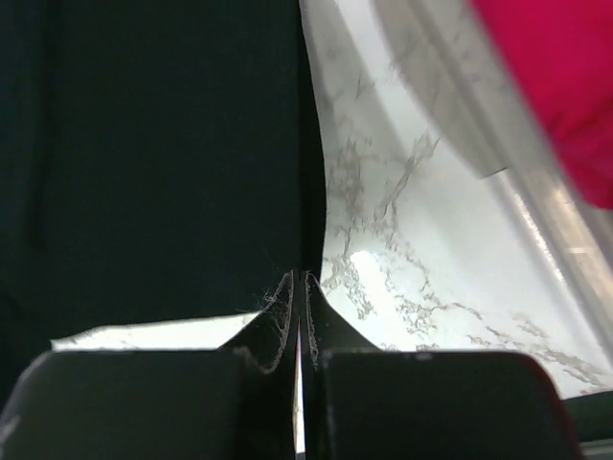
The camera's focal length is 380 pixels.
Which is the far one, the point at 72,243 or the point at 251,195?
the point at 72,243
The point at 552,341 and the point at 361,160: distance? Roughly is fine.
15 cm
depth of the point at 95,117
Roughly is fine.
31 cm
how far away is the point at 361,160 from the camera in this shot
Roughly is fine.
24 cm
